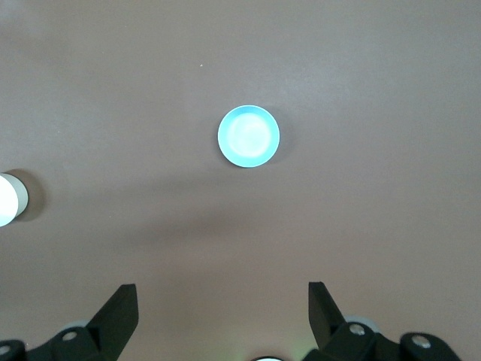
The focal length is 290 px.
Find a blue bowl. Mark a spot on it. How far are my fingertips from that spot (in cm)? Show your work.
Where the fingertips would meet: at (223, 287), depth ≈ 16.4 cm
Blue bowl: at (248, 135), depth ≈ 60.6 cm
Ahead = object depth − fingertip depth = 60.6 − 16.4 = 44.2 cm
Right of the fingertips ≈ 2.3 cm
Down from the fingertips ≈ -15.5 cm
Straight-line distance = √(ahead² + right² + down²) = √(44.2² + 2.3² + (-15.5)²) = 46.9 cm
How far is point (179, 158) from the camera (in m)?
0.62
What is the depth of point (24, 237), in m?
0.67
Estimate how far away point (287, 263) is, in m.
0.66
